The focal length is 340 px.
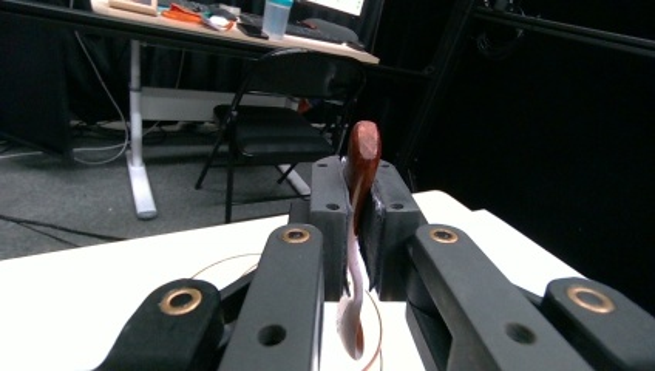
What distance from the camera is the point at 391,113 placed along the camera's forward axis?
1.471 meters

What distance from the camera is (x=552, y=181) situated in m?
1.102

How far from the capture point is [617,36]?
0.894 meters

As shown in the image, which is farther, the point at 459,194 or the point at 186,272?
the point at 459,194

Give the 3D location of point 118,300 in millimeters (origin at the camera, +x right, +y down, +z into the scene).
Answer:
(-200, 110, 318)

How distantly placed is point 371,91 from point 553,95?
67.2cm

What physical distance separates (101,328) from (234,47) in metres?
0.937

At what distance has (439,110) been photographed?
1438 millimetres

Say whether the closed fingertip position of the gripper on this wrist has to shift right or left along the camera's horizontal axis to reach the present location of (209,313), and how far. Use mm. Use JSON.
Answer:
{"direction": "left", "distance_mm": 29}

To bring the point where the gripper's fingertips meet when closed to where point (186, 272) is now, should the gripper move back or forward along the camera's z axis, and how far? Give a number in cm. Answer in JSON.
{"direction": "forward", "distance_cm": 25.3}

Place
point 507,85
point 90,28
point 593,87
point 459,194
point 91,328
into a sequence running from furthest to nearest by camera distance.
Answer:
point 459,194
point 507,85
point 593,87
point 90,28
point 91,328

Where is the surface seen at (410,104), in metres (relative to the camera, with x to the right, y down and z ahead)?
(0.362, -0.357, 1.472)

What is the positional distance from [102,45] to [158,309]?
1.873m

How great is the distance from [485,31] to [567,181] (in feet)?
2.090

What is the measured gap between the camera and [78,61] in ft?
4.878

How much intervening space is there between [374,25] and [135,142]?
1.130 metres

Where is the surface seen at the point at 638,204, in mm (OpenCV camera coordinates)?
(859, 53, 918)

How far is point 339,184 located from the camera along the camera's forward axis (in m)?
0.096

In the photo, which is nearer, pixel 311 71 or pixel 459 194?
pixel 311 71

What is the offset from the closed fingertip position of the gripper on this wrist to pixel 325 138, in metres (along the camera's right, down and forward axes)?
(-0.020, -0.188, 1.209)

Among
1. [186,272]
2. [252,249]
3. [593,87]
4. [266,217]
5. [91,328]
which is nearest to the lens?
[91,328]

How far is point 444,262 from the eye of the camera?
0.066 metres

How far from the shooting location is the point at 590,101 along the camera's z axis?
39.42 inches

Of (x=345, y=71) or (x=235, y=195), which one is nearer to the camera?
(x=345, y=71)

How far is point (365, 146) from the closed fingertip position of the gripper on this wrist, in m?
0.023

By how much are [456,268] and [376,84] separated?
1.446m

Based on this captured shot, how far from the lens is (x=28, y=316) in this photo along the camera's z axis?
11.22 inches
